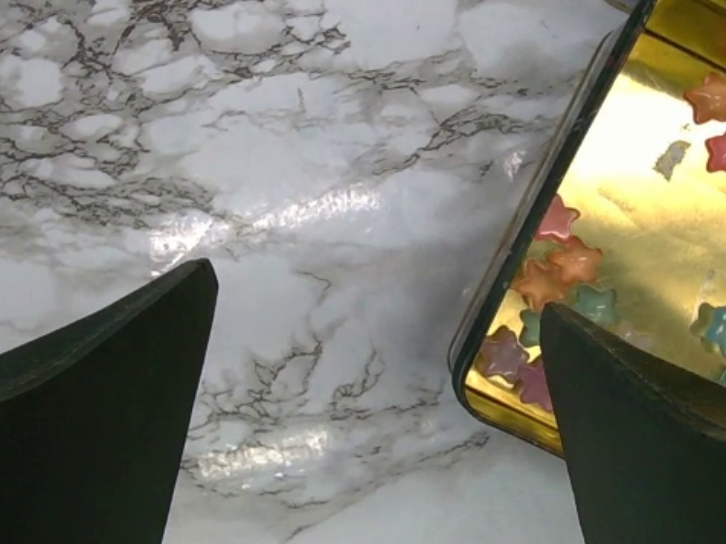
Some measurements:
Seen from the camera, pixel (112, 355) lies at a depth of 107 mm.
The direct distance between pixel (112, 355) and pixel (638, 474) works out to 88 mm.
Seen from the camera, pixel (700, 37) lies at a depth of 231 mm.
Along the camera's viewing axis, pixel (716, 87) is 237 mm out.
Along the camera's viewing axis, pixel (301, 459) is 266 mm out.
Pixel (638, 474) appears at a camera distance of 89 mm.
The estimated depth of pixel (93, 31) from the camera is 261 mm.
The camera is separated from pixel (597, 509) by 108 mm.
